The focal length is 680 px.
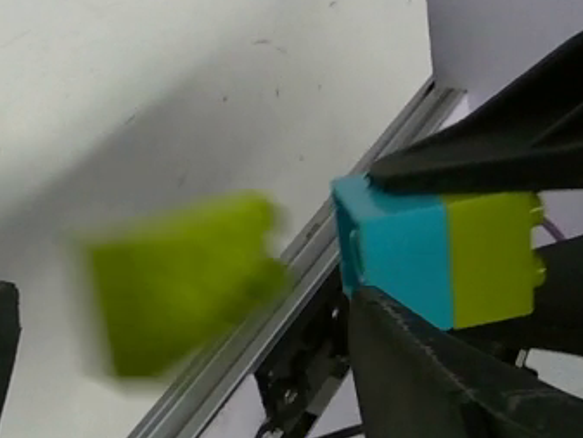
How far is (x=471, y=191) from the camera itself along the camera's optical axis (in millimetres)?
157

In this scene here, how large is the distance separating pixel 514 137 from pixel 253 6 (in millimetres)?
264

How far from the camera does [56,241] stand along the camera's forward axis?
0.30 m

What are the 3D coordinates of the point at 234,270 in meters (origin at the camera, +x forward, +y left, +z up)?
(0.209, 0.018, -0.016)

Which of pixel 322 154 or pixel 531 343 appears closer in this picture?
pixel 531 343

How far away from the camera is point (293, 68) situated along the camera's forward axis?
17.44 inches

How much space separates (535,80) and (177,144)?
0.22 meters

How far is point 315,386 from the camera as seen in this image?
53.6cm

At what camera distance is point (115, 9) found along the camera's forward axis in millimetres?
307

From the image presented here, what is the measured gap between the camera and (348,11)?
1.606ft

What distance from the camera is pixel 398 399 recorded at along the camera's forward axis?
111 mm

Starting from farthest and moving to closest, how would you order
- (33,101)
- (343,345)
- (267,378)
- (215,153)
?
(343,345) > (267,378) > (215,153) > (33,101)

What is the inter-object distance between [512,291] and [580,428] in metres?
0.09

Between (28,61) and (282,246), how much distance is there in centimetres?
24.1

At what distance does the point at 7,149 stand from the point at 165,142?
9.7cm

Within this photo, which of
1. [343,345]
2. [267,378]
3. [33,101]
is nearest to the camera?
[33,101]

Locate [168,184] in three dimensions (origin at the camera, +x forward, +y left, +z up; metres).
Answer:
(0.361, 0.066, 0.019)

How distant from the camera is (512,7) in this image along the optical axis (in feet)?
2.08

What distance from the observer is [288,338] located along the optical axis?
490mm

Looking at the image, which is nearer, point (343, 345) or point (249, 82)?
point (249, 82)

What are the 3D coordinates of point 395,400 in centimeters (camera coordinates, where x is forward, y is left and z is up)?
(11.4, -1.7, -3.0)

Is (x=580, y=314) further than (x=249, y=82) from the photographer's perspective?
No

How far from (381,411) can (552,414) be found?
0.05 metres
